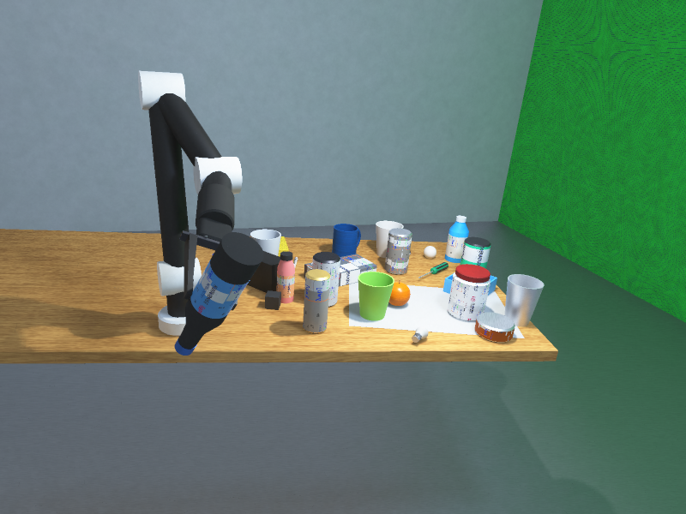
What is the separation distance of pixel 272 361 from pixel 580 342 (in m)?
2.10

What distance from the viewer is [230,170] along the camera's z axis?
910 mm

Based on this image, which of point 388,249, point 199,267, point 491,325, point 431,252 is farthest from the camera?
point 431,252

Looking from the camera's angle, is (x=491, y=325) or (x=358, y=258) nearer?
(x=491, y=325)

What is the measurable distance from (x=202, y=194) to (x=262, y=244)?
0.43 m

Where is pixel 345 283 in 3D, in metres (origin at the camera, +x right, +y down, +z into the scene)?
(0.006, 0.070, 1.288)

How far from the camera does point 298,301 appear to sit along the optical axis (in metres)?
1.19

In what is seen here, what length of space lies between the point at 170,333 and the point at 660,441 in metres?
1.90

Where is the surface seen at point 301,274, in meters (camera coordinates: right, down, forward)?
(-0.115, 0.049, 1.335)

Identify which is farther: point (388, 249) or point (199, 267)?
point (388, 249)

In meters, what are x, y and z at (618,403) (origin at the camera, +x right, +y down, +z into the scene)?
(1.183, 0.631, 2.075)

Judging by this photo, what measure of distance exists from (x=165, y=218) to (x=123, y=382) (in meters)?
1.28

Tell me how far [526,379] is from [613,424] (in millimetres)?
377

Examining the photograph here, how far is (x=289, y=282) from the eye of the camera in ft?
3.78

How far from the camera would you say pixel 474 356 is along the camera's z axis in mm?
1045

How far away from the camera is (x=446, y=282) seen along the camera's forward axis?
1.29m

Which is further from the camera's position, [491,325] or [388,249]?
[388,249]

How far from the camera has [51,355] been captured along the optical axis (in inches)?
36.45

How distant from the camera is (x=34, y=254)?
1323mm

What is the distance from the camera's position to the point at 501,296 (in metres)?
1.30

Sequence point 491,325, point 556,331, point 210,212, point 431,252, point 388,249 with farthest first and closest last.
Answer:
point 556,331
point 431,252
point 388,249
point 491,325
point 210,212

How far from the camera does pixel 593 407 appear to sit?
80.32 inches

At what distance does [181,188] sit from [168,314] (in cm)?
26.5
